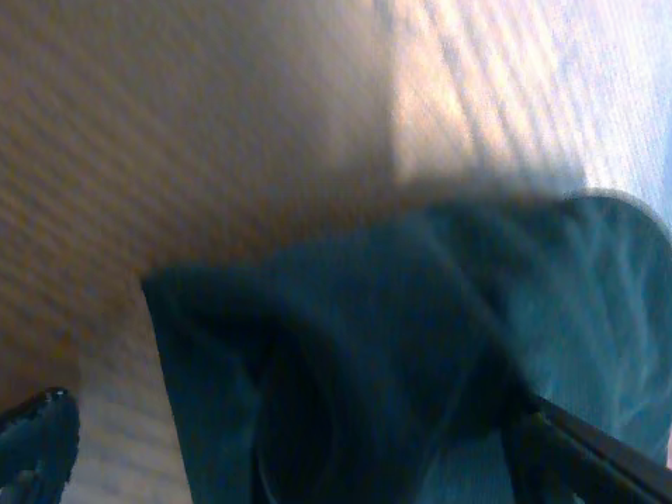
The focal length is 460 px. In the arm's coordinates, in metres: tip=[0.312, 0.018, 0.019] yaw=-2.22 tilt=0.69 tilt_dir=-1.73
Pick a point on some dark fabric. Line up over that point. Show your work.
Dark fabric: pixel (352, 349)
Going straight down, the gripper lands at: (226, 373)
Error right in the image ~ 0.026 m
Error up in the image ~ 0.007 m
Image right, in the arm's axes = (cos(yaw), sin(yaw)) = (cos(-2.22), sin(-2.22)) = (-0.605, -0.797)
Image up, in the arm's axes = (-sin(yaw), cos(yaw)) = (0.797, -0.605)
Move = error right * image right + error up * image up = 0.026 * (-0.605, -0.797) + 0.007 * (0.797, -0.605) = (-0.010, -0.025) m
Goal = tip + move = (0.312, 0.018) + (-0.010, -0.025) = (0.302, -0.007) m
Distance to move = sqrt((-0.010)**2 + (-0.025)**2) = 0.027 m
Lined up already (within 0.02 m)? 0.027 >= 0.02, so no
